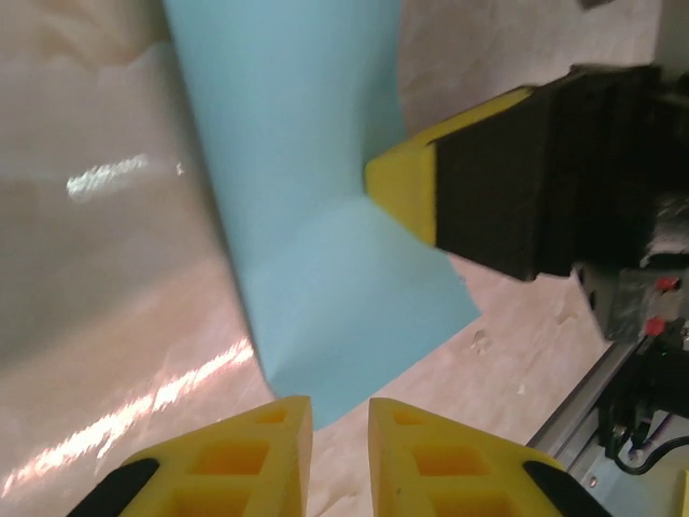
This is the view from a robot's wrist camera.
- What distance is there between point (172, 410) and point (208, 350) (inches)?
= 0.8
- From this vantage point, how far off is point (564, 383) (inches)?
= 12.4
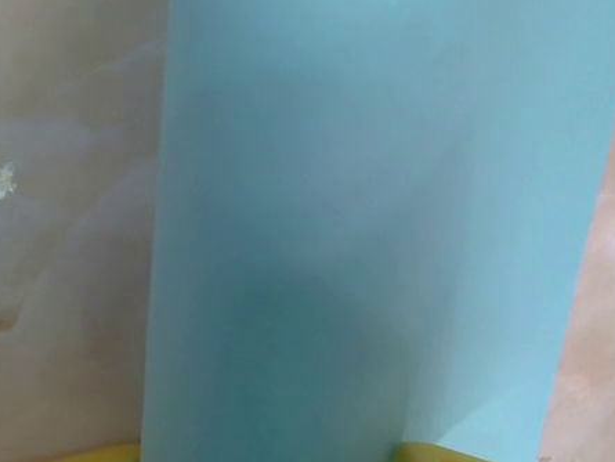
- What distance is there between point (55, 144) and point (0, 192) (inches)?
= 0.4
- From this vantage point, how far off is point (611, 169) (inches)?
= 4.2
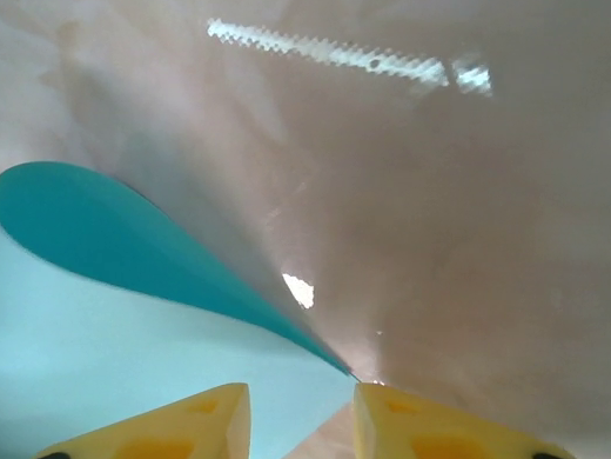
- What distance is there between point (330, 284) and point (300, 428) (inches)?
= 1.7
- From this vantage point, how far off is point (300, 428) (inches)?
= 4.5
